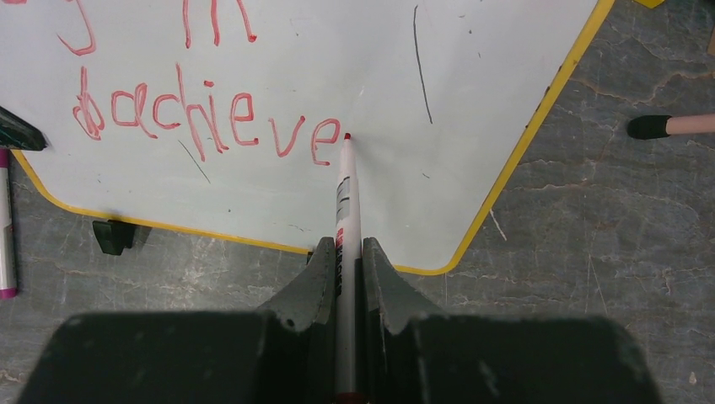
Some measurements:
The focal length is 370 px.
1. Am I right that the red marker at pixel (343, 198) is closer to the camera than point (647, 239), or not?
Yes
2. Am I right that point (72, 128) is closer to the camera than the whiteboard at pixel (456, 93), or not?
No
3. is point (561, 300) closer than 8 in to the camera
No
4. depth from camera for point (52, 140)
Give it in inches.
8.6 in or so.
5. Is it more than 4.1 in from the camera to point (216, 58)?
Yes
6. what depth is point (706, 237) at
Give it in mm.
Its depth is about 311 mm.
